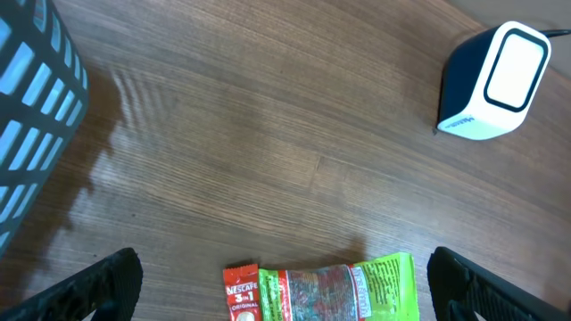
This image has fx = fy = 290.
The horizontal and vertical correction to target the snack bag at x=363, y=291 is 77 mm right and 170 mm down.
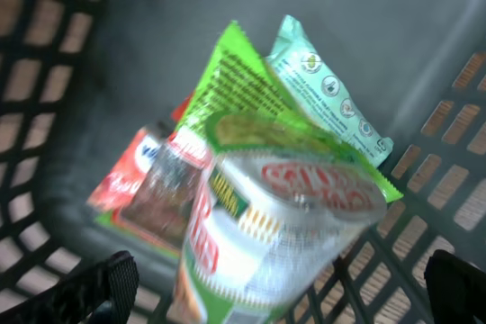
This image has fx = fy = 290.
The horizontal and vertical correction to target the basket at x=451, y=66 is 119 mm right and 43 mm up.
